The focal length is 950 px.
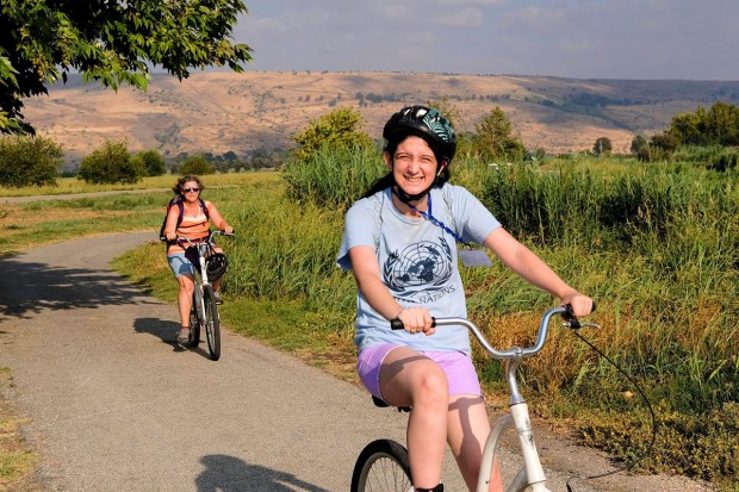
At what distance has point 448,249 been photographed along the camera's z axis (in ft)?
12.2

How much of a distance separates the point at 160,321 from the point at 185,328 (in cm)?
239

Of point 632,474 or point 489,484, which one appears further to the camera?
point 632,474

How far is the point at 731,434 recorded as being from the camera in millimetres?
5844

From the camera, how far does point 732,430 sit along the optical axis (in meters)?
5.91

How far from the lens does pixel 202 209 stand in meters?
10.4

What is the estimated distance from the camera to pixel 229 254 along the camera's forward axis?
1479 cm

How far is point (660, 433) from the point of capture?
20.0ft

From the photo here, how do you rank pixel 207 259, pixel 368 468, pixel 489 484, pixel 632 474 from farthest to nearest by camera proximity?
1. pixel 207 259
2. pixel 632 474
3. pixel 368 468
4. pixel 489 484

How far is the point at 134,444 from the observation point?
6.45 m

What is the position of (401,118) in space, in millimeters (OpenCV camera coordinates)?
(119, -482, 3600)

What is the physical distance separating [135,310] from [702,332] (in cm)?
833

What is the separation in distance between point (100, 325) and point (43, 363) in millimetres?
2722

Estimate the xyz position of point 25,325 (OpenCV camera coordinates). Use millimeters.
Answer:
(-4502, 1045, 12461)

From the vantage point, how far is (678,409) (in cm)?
684

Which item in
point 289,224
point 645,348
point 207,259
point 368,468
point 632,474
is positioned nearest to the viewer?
point 368,468

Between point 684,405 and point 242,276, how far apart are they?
8175mm

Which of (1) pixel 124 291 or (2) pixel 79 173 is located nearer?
(1) pixel 124 291

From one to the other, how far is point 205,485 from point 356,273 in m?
2.58

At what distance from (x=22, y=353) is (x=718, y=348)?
279 inches

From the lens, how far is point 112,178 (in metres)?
68.4

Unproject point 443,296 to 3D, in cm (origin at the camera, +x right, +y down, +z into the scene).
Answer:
(29, 19, 369)

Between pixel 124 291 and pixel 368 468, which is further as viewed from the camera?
pixel 124 291
